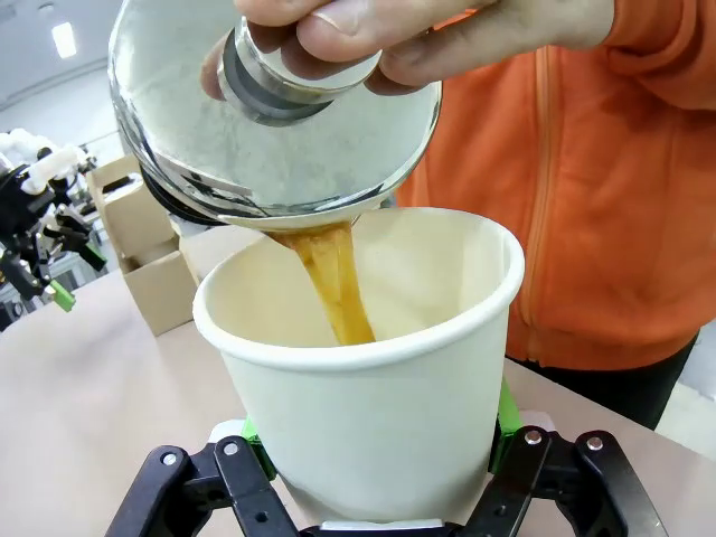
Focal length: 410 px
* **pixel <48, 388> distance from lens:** 40.4 cm
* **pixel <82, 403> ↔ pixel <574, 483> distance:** 46.8 cm
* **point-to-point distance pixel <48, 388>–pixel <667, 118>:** 68.4 cm
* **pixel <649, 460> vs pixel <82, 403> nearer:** pixel <649, 460>
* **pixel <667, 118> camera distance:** 19.8 cm
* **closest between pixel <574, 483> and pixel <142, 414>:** pixel <574, 483>
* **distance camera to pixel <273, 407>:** 8.3 cm
